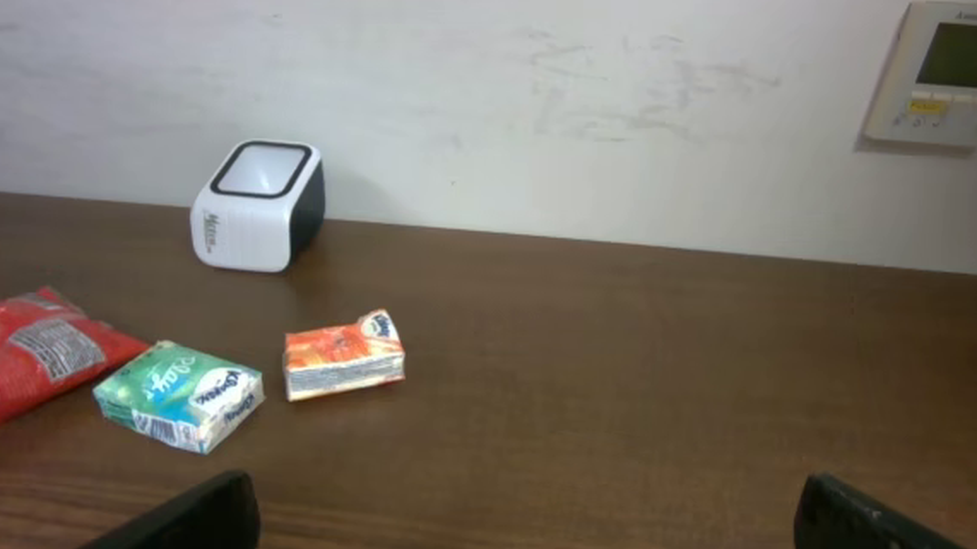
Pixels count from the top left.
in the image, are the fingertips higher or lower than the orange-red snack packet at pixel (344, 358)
lower

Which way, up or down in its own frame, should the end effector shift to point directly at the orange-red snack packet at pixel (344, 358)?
down

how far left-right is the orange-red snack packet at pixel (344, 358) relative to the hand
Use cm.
left by 11.7 cm

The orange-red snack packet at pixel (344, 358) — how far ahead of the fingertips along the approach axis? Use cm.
23.6 cm

